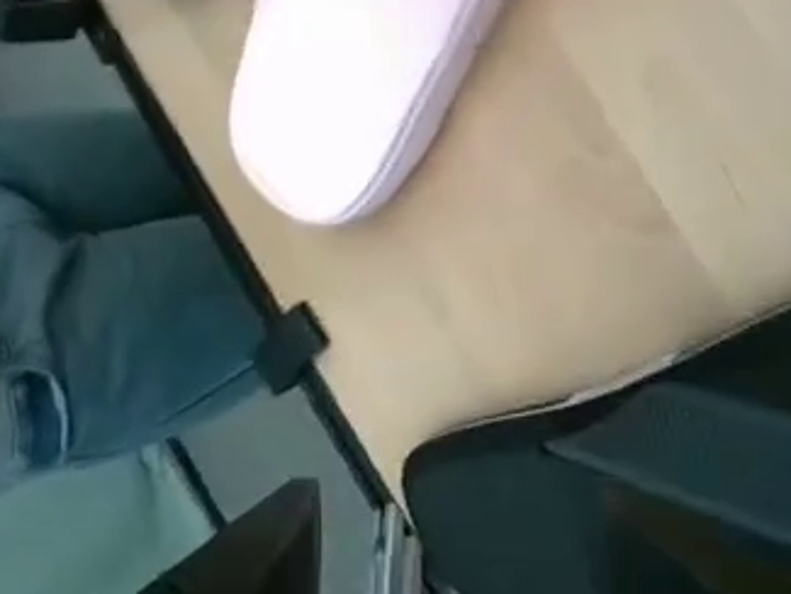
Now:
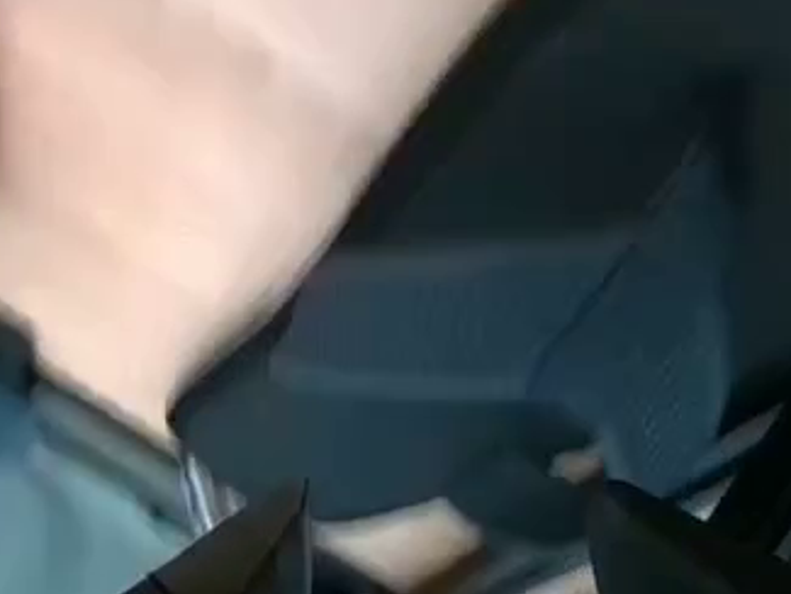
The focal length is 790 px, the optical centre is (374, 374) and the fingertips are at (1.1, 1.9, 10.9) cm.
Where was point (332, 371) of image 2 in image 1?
[622, 470]
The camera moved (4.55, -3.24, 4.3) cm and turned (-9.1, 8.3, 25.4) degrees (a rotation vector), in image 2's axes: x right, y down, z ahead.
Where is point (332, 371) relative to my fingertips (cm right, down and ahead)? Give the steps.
Match in image 1: (622, 470)
Lens distortion: small
Without the rotation = (622, 470) rotated by (9.1, -8.3, -25.4) degrees = (494, 259)
Shift in x = 494 − 332 = 162 px
Pixels from centre = 494 − 374 = 120 px
Depth = (focal length × move right − pixels from centre × move ahead) / shift = (790 × 4.55 − 120 × 4.3) / 162 = (3594.5 − 516) / 162 = 3078.5 / 162 = 19.0 cm
Right of the camera = (x − centre x) × depth / focal length = (332 − 374) × 19.0 / 790 = -1.0 cm
Down from the camera = (y − centre y) × depth / focal length = (371 − 374) × 19.0 / 790 = -0.1 cm
Offset = (right, down, depth) − fingertips = (-1.0, -0.1, 19.0) − (1.1, 1.9, 10.9) = (-2.1, -2.0, 8.1) cm
Is that point where the fingertips would close? no
